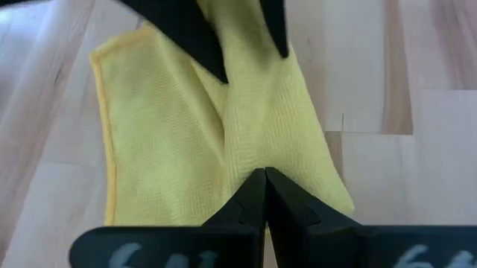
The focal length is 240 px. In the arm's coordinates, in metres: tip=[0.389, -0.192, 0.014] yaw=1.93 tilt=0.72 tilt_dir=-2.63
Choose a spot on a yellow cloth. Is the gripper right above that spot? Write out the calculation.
Yellow cloth: pixel (194, 129)
Where the gripper would land: (265, 185)
Error right in the image ≈ -0.038 m
Error up in the image ≈ 0.032 m
Image right, in the arm's axes = (cos(yaw), sin(yaw)) = (cos(1.93), sin(1.93)) = (-0.352, 0.936)
Image up, in the arm's axes = (-sin(yaw), cos(yaw)) = (-0.936, -0.352)
Move = error right · image right + error up · image up = -0.038 · (-0.352, 0.936) + 0.032 · (-0.936, -0.352) = (-0.017, -0.047) m
Target = tip + move = (0.389, -0.192) + (-0.017, -0.047) = (0.372, -0.239) m
Length of the move = √((-0.017)² + (-0.047)²) = 0.050 m
Lined up (within 0.02 m)? 0.050 ≥ 0.02, so no
